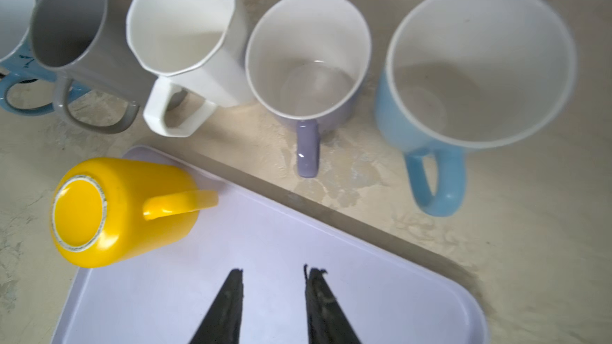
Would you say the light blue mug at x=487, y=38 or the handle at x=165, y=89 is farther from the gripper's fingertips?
The light blue mug.
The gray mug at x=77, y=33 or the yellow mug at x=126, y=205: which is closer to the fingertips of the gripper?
The yellow mug.
